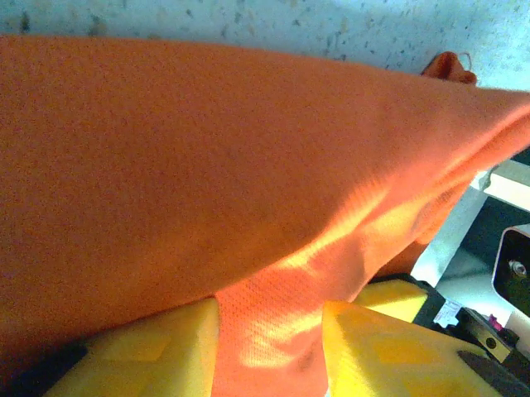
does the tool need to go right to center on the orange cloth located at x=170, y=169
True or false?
false
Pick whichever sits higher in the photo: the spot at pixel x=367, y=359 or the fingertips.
the fingertips
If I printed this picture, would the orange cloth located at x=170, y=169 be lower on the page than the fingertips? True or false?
false
